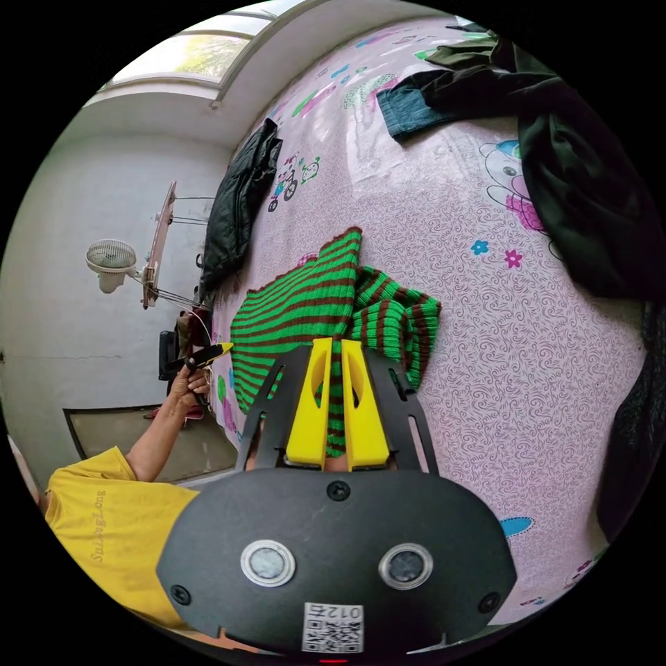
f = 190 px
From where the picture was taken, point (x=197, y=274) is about 1446 mm away.
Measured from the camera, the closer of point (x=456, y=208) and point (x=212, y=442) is point (x=456, y=208).
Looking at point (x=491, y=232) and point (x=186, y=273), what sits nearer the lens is point (x=491, y=232).
